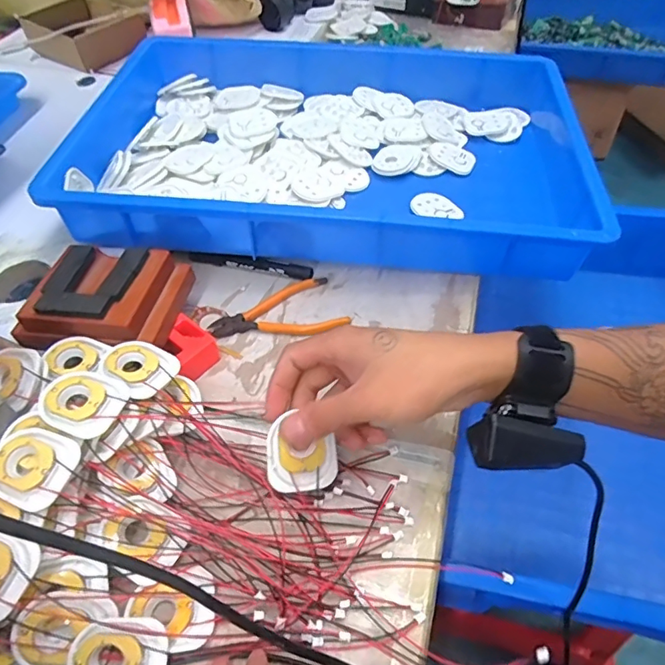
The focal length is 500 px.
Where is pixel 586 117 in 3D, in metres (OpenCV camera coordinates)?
(0.681, -0.576, 1.350)

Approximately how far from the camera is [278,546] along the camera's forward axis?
35.4cm

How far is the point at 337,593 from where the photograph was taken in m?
0.329

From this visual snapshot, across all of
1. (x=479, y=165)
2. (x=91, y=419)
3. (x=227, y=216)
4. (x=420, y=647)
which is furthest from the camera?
(x=479, y=165)

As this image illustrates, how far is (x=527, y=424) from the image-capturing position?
0.320 m

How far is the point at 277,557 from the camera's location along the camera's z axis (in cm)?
34.7

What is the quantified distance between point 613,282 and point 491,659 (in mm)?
612

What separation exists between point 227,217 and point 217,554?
28.9 cm

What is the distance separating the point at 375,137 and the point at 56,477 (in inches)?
20.32

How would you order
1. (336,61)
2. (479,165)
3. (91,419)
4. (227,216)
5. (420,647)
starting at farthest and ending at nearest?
1. (336,61)
2. (479,165)
3. (227,216)
4. (91,419)
5. (420,647)

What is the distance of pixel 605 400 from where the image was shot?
327mm

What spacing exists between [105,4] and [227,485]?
0.937 meters

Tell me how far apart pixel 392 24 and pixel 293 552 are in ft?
2.989

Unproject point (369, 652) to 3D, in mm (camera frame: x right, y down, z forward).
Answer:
(23, 198, 311)

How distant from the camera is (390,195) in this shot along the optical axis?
1.897ft

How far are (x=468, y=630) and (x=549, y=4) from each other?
1.463 metres

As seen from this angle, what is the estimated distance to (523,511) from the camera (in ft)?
1.952

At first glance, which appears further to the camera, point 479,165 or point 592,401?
point 479,165

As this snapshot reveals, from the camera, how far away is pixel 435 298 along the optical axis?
49.7cm

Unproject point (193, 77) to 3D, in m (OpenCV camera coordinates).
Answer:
(-0.194, -0.356, 0.702)

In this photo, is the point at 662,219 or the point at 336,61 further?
the point at 662,219

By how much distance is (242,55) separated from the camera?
691 mm

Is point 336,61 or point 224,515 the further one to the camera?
point 336,61
